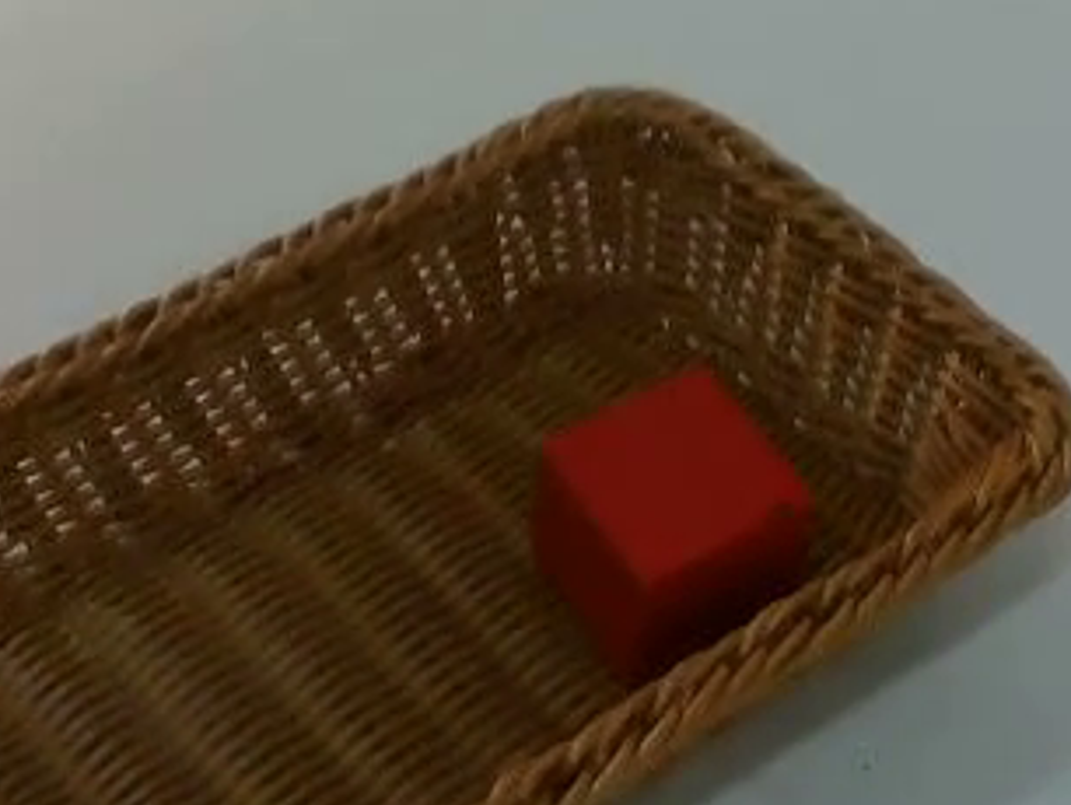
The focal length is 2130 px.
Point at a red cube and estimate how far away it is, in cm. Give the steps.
Pixel: (673, 512)
Opposite edges: (560, 589), (767, 446)
Size in pixels = sqrt((767 - 560)^2 + (589 - 446)^2) = 252 px
True size: about 6.4 cm
Distance from the camera = focal length * true size / size in pixels = 2130 * 6.4 / 252 = 54.1 cm
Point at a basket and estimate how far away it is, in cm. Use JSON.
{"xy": [166, 638], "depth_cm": 54.5}
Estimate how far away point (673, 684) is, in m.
0.479
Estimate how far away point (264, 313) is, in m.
0.566
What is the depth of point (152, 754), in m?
0.521
